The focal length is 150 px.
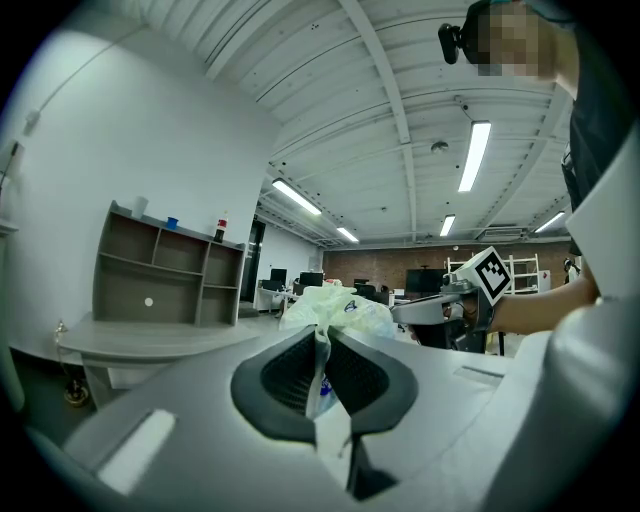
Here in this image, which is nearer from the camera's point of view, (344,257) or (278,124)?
(278,124)

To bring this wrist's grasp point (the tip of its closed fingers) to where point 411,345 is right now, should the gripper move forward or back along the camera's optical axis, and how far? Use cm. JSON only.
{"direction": "back", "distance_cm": 4.4}

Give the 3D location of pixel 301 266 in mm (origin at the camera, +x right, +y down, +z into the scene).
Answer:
(-641, 510, 5429)

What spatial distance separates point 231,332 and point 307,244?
4.791 m

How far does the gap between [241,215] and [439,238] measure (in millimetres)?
5557

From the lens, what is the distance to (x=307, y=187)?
290.2 cm

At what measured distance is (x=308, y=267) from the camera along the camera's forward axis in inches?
219.30

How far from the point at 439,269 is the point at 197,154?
5753 mm

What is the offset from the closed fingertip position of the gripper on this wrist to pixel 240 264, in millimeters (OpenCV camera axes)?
(-590, 36, 932)

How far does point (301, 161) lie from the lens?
2.206 metres

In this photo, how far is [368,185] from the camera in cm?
261.6

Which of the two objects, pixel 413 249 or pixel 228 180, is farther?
pixel 413 249

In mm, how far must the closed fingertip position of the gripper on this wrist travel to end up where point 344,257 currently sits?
5663

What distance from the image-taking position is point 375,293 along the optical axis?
2000 millimetres

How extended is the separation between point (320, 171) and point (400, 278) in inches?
165.99

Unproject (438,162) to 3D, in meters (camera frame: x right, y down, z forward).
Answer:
(1.772, -1.340, 1.696)

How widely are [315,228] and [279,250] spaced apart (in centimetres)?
136.7

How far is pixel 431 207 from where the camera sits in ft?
9.358

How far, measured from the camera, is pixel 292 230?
15.744ft

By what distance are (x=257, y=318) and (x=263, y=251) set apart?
190.8 centimetres

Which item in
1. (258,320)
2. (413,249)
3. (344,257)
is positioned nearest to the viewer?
(258,320)

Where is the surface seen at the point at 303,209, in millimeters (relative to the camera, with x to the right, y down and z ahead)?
(-402, -1108, 3781)

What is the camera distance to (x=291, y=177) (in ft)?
8.625

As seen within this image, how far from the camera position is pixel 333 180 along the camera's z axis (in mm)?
2605

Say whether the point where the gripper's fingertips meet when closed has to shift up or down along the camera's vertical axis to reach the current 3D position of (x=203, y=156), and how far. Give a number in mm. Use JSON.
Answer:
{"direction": "up", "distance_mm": 776}

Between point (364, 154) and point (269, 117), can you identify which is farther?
point (364, 154)

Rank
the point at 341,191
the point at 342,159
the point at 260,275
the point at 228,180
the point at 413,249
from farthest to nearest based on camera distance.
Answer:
the point at 413,249 > the point at 260,275 > the point at 341,191 > the point at 342,159 > the point at 228,180
